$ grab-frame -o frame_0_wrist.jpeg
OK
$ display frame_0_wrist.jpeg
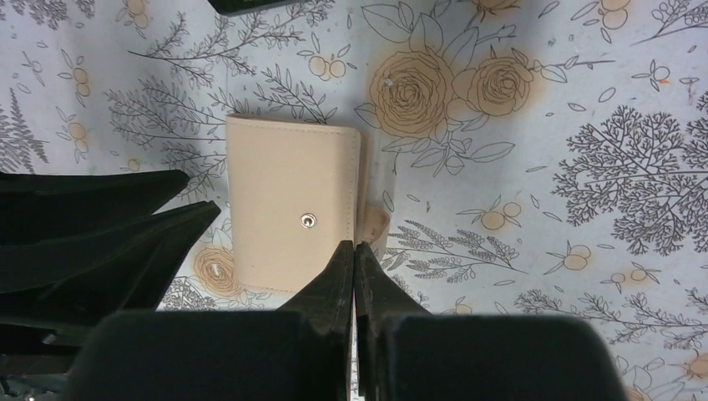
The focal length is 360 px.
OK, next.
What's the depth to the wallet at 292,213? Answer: Close to 19.7 centimetres.
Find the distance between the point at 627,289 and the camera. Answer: Estimated at 18.6 centimetres.
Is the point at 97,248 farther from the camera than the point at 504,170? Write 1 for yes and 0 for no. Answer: 0
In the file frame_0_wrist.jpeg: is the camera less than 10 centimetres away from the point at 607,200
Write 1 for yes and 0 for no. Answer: 0
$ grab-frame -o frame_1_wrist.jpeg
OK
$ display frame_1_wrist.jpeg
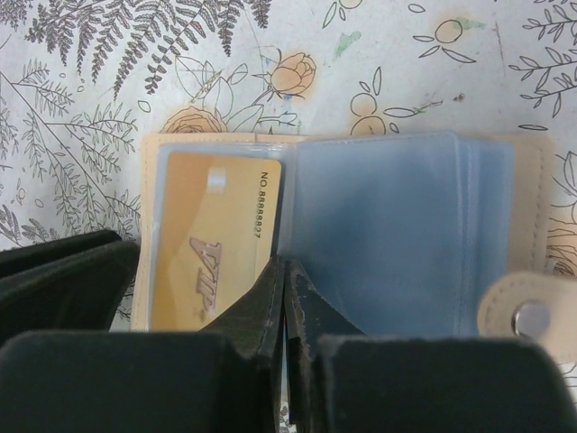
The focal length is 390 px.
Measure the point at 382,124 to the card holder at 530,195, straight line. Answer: Roughly 5.3 centimetres in a straight line.
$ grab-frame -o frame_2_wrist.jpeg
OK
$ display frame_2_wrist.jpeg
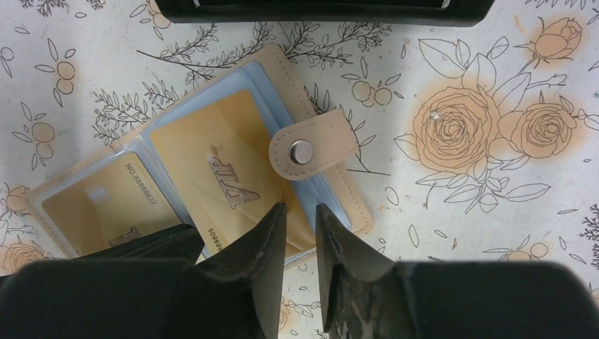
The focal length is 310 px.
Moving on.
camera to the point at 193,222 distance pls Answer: It's about 15.8 centimetres away.
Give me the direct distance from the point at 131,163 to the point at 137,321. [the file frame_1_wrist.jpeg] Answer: Close to 7.5 centimetres.
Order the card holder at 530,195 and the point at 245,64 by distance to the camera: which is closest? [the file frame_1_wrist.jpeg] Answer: The card holder at 530,195 is closer to the camera.
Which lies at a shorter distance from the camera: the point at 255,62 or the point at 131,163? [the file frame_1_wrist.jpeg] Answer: The point at 255,62 is closer.
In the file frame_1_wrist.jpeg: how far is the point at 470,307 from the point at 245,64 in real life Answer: I get 12.7 centimetres.
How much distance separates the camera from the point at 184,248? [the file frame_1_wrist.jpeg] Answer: Approximately 15.9 centimetres.
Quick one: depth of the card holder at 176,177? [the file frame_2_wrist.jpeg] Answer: Looks like 15.3 centimetres.
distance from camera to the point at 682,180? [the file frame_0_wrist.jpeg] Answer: Roughly 16.1 centimetres.
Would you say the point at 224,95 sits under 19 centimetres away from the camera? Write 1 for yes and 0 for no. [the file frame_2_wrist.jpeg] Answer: 1
